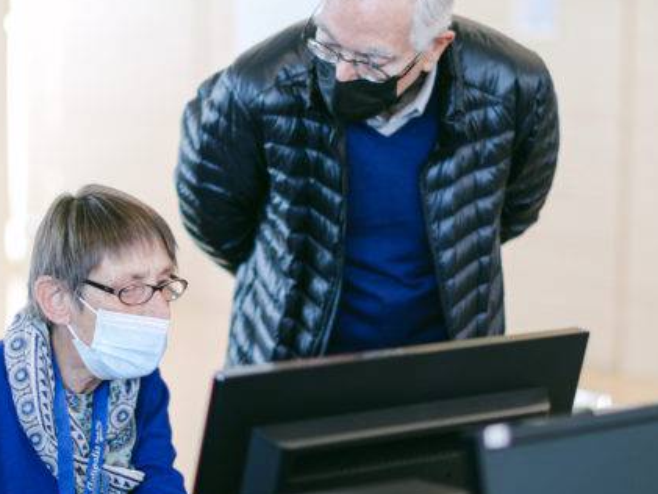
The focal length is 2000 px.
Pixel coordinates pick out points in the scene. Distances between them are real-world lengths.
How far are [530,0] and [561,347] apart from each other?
632 centimetres

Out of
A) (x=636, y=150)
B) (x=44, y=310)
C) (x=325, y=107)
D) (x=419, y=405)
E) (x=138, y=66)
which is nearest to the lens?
(x=419, y=405)

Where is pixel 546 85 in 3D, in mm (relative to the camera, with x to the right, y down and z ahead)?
(381, -284, 3553)

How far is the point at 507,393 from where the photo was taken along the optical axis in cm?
227

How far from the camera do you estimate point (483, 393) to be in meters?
2.24

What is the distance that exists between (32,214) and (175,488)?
26.5 ft

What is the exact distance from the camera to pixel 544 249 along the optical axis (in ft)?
28.2

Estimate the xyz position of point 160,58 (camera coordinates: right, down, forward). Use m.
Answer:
(-0.85, -0.95, 10.13)

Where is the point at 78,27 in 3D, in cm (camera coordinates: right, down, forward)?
(-132, -116, 1056)

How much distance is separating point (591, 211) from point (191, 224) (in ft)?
16.3

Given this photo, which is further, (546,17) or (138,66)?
(138,66)

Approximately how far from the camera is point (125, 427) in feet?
9.22

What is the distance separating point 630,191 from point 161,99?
280 centimetres

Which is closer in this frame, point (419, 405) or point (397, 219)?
point (419, 405)

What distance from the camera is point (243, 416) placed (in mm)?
2053

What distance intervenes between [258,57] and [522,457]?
1.71 metres

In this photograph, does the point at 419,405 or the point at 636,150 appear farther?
the point at 636,150

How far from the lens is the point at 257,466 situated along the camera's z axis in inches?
81.6

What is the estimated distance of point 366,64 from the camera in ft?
10.2

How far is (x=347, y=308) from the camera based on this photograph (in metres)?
3.42

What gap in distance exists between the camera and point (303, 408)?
6.84ft

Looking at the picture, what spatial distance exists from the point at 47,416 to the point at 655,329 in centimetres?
585

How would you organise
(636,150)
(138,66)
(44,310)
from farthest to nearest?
(138,66)
(636,150)
(44,310)
